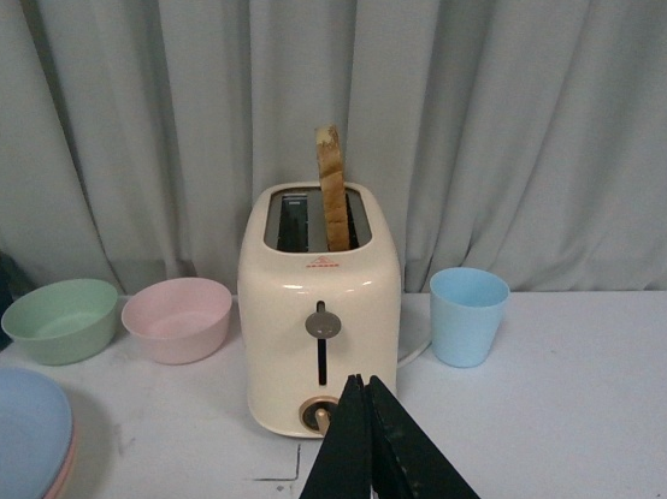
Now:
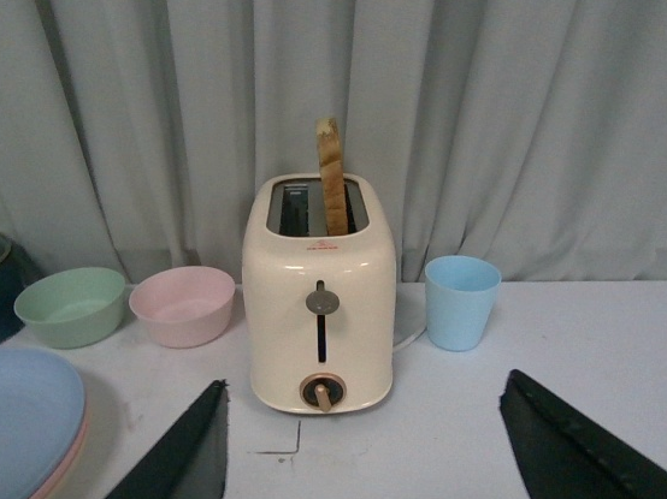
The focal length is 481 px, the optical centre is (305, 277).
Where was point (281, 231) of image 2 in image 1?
[279, 245]
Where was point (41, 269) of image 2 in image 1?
[31, 280]
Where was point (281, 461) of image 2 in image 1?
[279, 489]
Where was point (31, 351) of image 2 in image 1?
[19, 371]
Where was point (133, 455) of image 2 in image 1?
[123, 482]
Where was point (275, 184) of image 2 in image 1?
[273, 194]
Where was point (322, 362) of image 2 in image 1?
[322, 385]
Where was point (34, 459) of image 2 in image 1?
[19, 488]
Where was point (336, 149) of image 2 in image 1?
[337, 159]
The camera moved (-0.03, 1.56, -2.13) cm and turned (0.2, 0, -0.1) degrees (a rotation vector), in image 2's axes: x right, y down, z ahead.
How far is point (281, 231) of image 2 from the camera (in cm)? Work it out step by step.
Match in image 1: (279, 245)
Lens distortion: small
With the camera's turn undone = (279, 245) rotated by (-0.2, 0, 0.1) degrees = (279, 247)
Parallax in y = 247 - 231 = 16 px
Pixels from centre = 247 - 277 = -30 px
Depth = (focal length · move down - pixels from centre · move ahead) / parallax = (481 · 1.56 - (-30) · (-2.13)) / 16 = (750.36 - 63.9) / 16 = 686.46 / 16 = 42.9 cm
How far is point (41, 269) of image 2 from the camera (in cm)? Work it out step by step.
Match in image 1: (31, 280)
Lens distortion: small
With the camera's turn undone = (31, 280) rotated by (-0.2, 0, 0.1) degrees = (31, 281)
Parallax in y = 281 - 269 = 12 px
Pixels from centre = 281 - 277 = 4 px
Depth = (focal length · move down - pixels from centre · move ahead) / parallax = (481 · 1.56 - 4 · (-2.13)) / 12 = (750.36 - (-8.52)) / 12 = 758.88 / 12 = 63.2 cm
